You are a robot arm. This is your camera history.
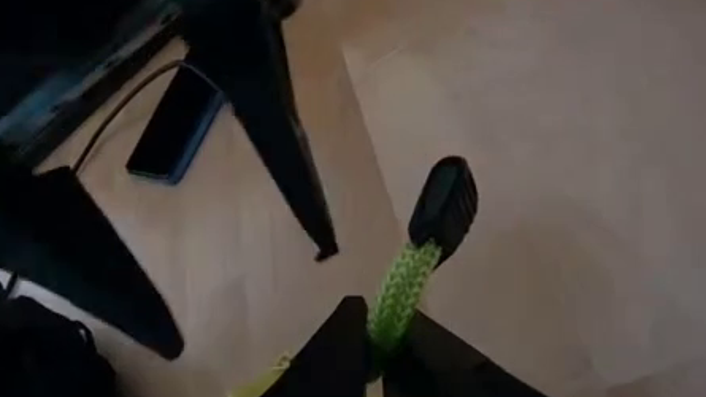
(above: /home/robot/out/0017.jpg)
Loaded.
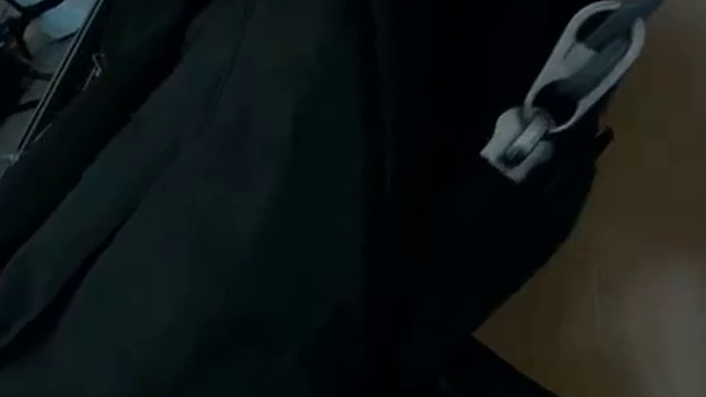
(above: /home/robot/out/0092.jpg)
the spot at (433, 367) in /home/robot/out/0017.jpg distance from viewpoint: 7.0 centimetres
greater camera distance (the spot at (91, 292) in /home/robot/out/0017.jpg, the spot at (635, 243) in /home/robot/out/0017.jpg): the spot at (635, 243) in /home/robot/out/0017.jpg
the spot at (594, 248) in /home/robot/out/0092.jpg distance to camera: 17.4 centimetres
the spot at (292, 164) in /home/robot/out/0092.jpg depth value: 15.4 centimetres
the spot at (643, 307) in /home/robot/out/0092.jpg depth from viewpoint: 15.8 centimetres
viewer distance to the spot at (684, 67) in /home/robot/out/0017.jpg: 17.9 centimetres
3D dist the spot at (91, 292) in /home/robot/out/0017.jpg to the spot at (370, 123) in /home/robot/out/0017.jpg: 15.6 centimetres
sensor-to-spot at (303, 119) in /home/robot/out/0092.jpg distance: 15.8 centimetres
